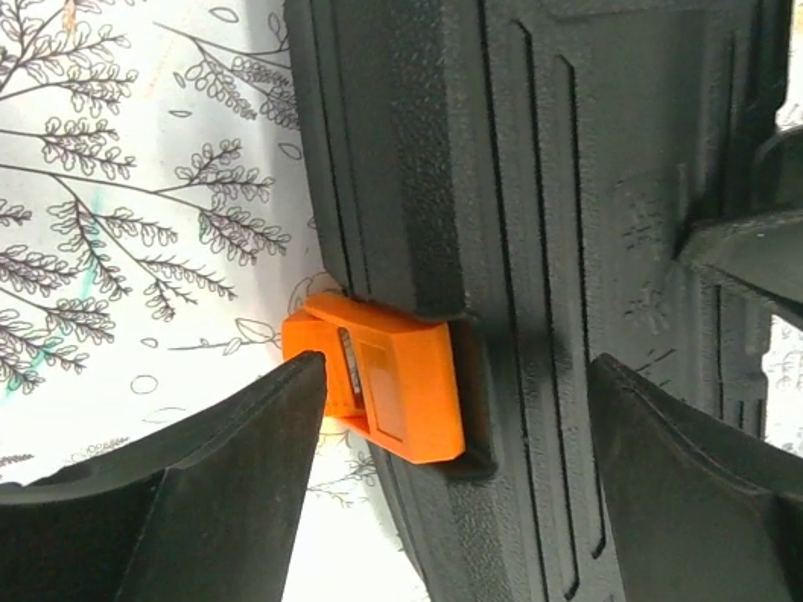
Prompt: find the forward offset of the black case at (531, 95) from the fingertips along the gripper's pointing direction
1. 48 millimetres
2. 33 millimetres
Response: 2

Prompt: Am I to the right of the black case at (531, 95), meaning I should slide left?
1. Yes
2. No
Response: 2

